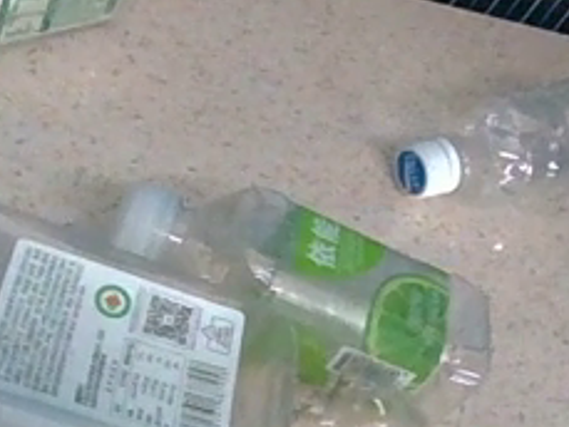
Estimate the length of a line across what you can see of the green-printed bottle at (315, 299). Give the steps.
Real span ≈ 16.5 cm
Edges: (120, 207), (484, 378)
Apparent span = sqrt((484 - 120)^2 + (378 - 207)^2) = 402 px
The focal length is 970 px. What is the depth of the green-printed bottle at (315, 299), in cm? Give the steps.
Depth = focal length * real span / apparent span = 970 * 16.5 / 402 = 39.8 cm
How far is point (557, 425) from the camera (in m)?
0.477
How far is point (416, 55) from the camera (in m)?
0.629
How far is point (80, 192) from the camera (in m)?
0.423
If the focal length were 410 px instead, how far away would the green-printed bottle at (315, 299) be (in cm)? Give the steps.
Depth = focal length * real span / apparent span = 410 * 16.5 / 402 = 16.8 cm
